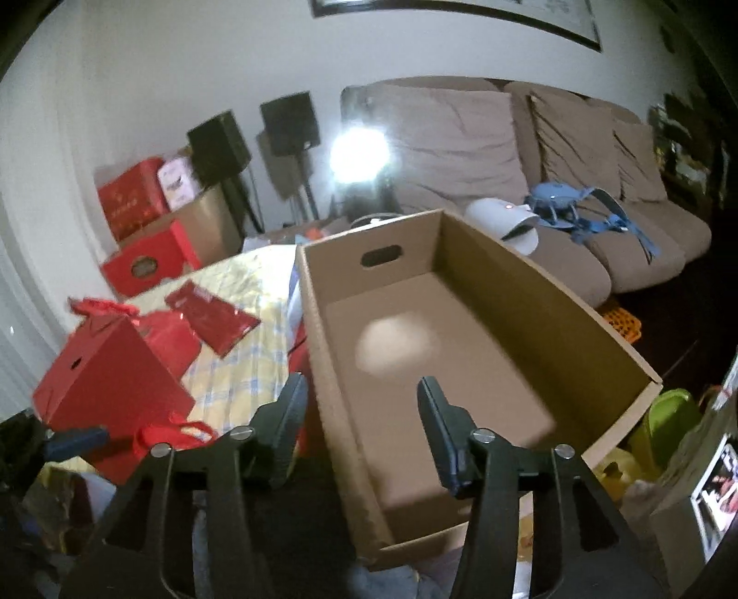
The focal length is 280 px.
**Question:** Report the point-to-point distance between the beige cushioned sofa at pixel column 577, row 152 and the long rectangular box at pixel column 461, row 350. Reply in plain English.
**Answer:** I'd say 1.136 m.

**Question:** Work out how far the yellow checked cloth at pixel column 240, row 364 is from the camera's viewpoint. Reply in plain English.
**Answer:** 0.271 m or so.

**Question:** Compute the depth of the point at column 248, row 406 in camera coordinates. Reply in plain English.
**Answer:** Roughly 0.227 m.

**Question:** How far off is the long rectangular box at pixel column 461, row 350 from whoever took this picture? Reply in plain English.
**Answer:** Looks like 0.329 m.

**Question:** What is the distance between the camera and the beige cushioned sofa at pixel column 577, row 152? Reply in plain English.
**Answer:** Looks like 0.795 m.

